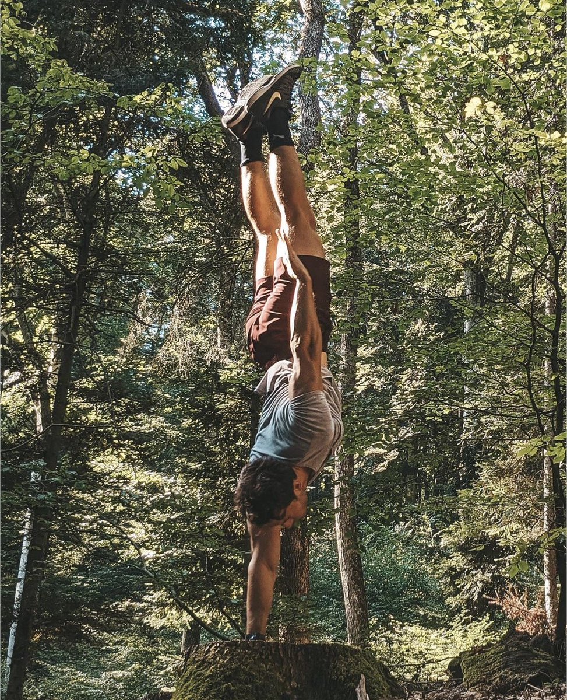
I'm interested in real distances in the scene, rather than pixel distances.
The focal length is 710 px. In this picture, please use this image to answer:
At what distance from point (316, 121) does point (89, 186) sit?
2.89 metres

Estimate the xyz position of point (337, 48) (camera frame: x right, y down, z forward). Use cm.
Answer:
(53, -296, 699)

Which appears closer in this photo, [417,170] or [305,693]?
[305,693]

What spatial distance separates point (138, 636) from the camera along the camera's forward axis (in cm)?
1230

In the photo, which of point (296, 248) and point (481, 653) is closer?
point (296, 248)

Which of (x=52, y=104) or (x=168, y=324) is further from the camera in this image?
(x=168, y=324)

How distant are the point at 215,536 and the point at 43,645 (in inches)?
120

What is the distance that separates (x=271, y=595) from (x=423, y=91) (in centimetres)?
484

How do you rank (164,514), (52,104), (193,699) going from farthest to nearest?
1. (164,514)
2. (52,104)
3. (193,699)

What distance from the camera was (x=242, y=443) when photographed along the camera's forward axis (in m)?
9.20

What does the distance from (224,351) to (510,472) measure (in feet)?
17.9

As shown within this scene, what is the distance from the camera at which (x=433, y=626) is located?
14.2m

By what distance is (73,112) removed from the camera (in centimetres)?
865

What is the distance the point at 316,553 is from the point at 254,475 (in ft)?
44.5

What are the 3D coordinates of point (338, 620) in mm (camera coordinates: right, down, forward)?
(1108, 5465, 14438)

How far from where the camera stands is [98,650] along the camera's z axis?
1316 cm

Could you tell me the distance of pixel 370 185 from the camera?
280 inches

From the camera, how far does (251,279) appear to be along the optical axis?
376 inches

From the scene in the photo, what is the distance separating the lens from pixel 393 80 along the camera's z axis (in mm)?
6141

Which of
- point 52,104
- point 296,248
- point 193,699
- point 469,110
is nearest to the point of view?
point 193,699

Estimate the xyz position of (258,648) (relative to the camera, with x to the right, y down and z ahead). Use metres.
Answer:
(-0.10, 1.24, 2.96)

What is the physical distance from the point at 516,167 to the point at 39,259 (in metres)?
5.57

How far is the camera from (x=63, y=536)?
729 cm
